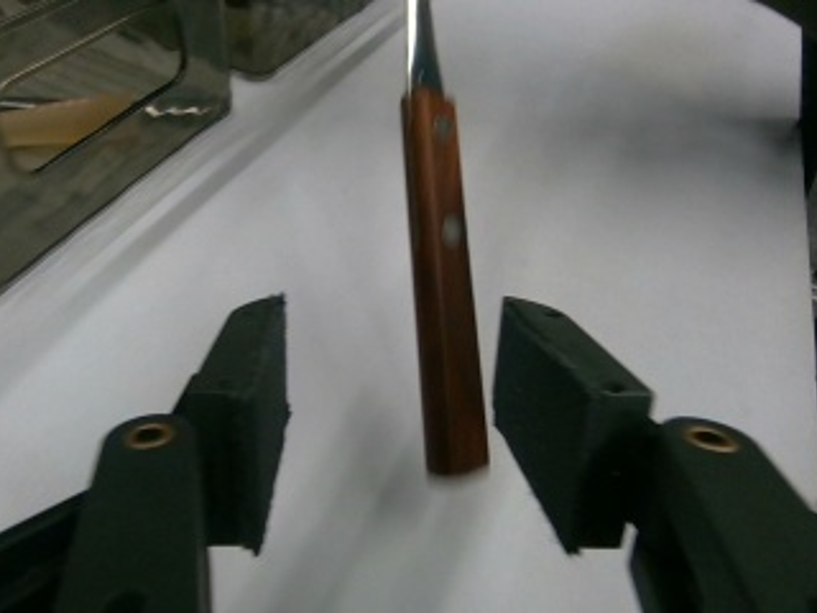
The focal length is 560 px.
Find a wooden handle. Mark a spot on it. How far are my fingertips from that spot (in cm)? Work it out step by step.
Where the fingertips would meet: pixel (392, 343), depth ~ 11.4 cm
Wooden handle: pixel (450, 389), depth ~ 10.6 cm
Ahead = object depth - fingertip depth = 10.6 - 11.4 = -0.8 cm
Right of the fingertips ~ 1.1 cm
Down from the fingertips ~ 0.8 cm
Distance = sqrt(ahead**2 + right**2 + down**2) = sqrt((-0.8)**2 + 1.1**2 + 0.8**2) = 1.6 cm
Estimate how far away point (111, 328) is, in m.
0.18
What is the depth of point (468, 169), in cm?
25.1
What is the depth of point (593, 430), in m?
0.07
